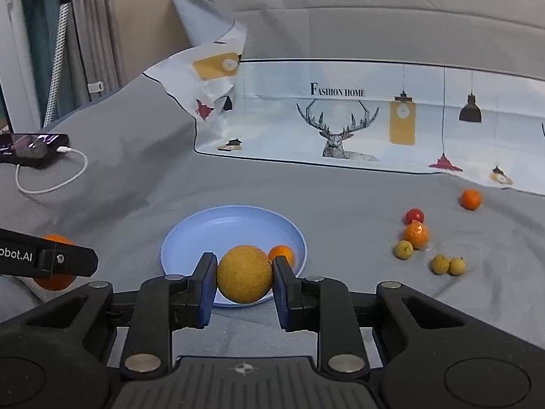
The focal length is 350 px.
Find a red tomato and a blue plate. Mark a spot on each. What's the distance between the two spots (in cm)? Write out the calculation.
Red tomato: at (414, 214), depth ≈ 50.8 cm
Blue plate: at (216, 231), depth ≈ 52.3 cm
Gap across the image ≈ 31.5 cm
Depth gap = 52.3 - 50.8 = 1.5 cm
Total distance = √(gap across the image² + depth gap²) = √(31.5² + 1.5²) = 31.5 cm
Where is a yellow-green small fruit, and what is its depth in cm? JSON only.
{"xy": [439, 264], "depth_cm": 41.5}
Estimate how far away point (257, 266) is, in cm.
12.7
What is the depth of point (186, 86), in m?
0.738
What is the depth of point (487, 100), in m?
0.628
